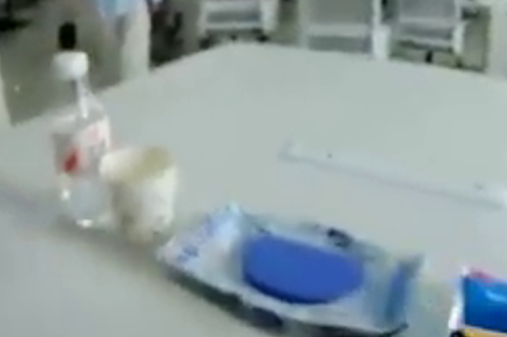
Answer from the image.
[request] Is it wrong to say that the white paper cup sits right of the blue disc from the camera's point of view?
[reply] Yes
[request] Does nudging the blue disc on its right side, as the camera sees it, move it farther or closer, relative to the white paper cup?
[reply] Closer
